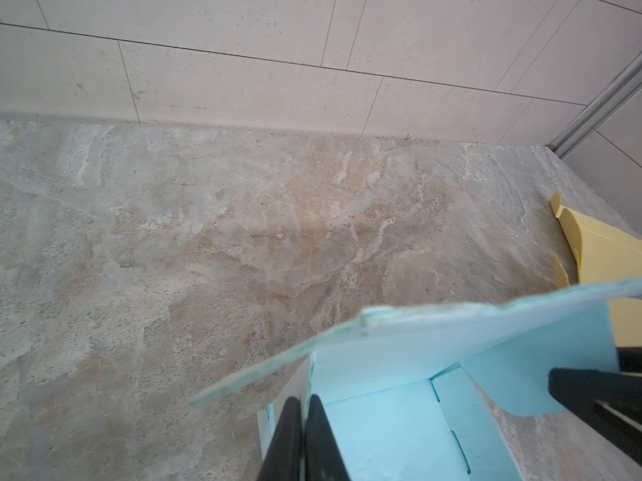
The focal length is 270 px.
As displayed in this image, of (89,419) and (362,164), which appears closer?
(89,419)

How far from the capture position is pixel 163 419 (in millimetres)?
167

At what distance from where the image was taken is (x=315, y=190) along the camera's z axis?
0.339m

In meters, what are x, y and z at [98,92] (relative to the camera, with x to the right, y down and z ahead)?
(-0.270, -0.167, 0.316)

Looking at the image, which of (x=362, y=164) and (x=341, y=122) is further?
(x=341, y=122)

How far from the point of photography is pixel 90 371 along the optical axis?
0.171 metres

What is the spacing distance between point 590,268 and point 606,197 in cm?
29.2

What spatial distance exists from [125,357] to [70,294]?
0.069 m

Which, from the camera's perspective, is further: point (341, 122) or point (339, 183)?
point (341, 122)

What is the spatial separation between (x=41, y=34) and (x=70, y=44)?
0.023m

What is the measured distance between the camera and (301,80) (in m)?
0.381

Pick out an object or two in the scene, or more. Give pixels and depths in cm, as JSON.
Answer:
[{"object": "flat yellow cardboard cut-out", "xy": [613, 254], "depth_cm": 41.9}]

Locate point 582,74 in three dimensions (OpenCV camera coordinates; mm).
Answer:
(450, -267, 519)

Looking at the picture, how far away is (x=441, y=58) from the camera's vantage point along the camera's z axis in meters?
0.420

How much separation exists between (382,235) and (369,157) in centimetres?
14.0

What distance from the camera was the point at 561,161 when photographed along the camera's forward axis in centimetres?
57.5

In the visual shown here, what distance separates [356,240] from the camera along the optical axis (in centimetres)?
30.8

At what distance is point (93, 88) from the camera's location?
31.1cm
